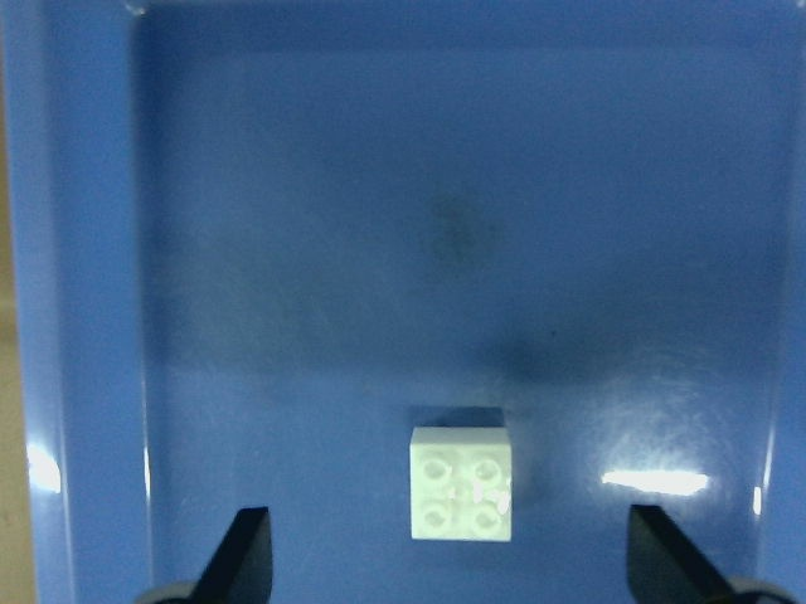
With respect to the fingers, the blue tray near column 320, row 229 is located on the left.
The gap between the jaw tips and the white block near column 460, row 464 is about 43 mm.
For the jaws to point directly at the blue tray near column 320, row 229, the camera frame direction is up.
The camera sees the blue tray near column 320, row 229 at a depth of 218 mm.
